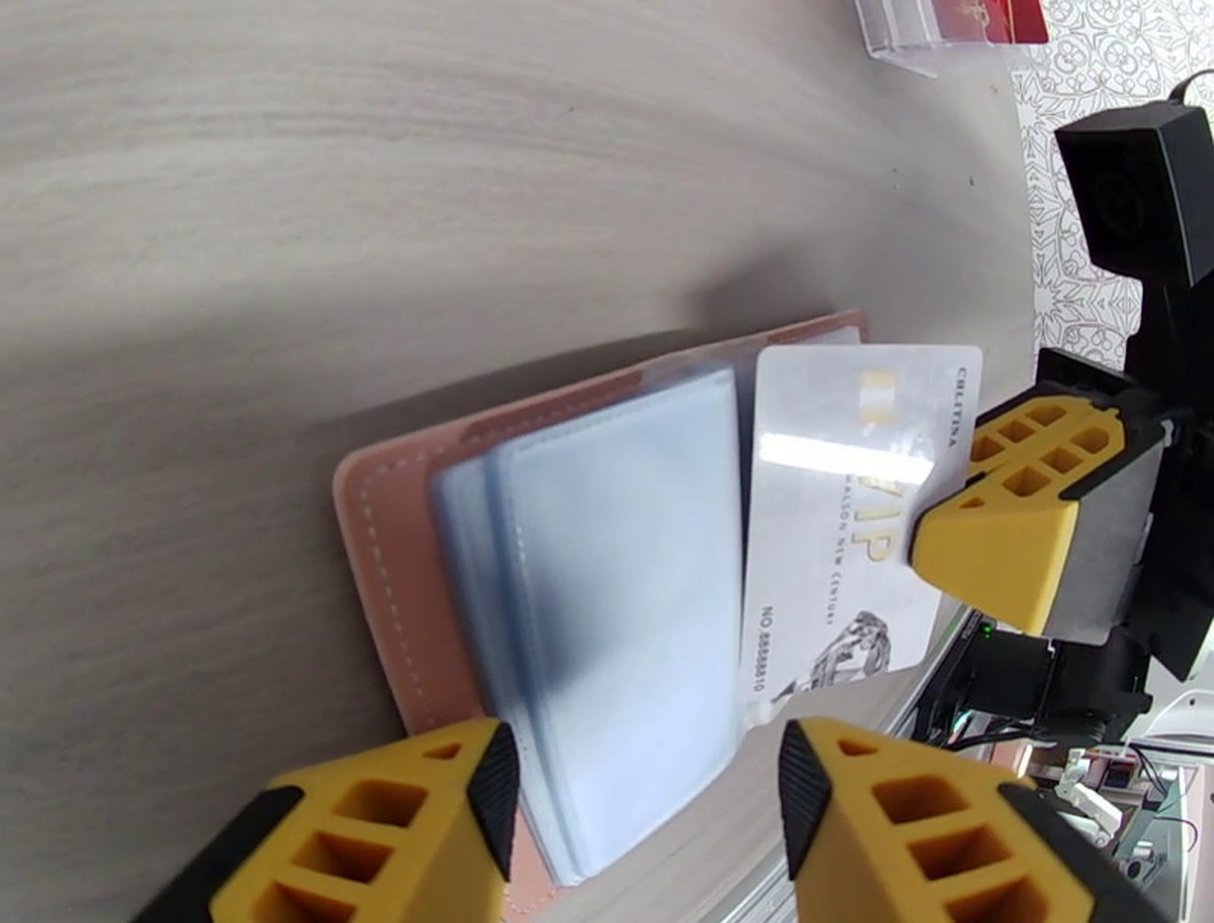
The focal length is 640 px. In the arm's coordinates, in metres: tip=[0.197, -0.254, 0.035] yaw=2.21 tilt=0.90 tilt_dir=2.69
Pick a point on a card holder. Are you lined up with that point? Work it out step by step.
Card holder: at (395, 515)
Going straight down, the gripper lands at: (570, 730)
Gap right in the image ≈ -0.026 m
Gap up in the image ≈ 0.040 m
Image right, in the arm's axes = (cos(yaw), sin(yaw)) = (cos(2.21), sin(2.21)) = (-0.597, 0.803)
Image up, in the arm's axes = (-sin(yaw), cos(yaw)) = (-0.803, -0.597)
Move = gap right × image right + gap up × image up = -0.026 × (-0.597, 0.803) + 0.040 × (-0.803, -0.597) = (-0.017, -0.045) m
Target = tip + move = (0.197, -0.254) + (-0.017, -0.045) = (0.180, -0.299) m
Length of the move = √((-0.017)² + (-0.045)²) = 0.048 m
Lined up (within 0.02 m)? 0.048 ≥ 0.02, so no
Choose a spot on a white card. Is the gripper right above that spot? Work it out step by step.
White card: at (842, 501)
Going straight down, the gripper lands at: (570, 730)
Gap right in the image ≈ 0.059 m
Gap up in the image ≈ 0.034 m
Image right, in the arm's axes = (cos(yaw), sin(yaw)) = (cos(2.21), sin(2.21)) = (-0.597, 0.803)
Image up, in the arm's axes = (-sin(yaw), cos(yaw)) = (-0.803, -0.597)
Move = gap right × image right + gap up × image up = 0.059 × (-0.597, 0.803) + 0.034 × (-0.803, -0.597) = (-0.063, 0.027) m
Target = tip + move = (0.197, -0.254) + (-0.063, 0.027) = (0.134, -0.227) m
Length of the move = √((-0.063)² + 0.027²) = 0.069 m
Lined up (within 0.02 m)? 0.069 ≥ 0.02, so no
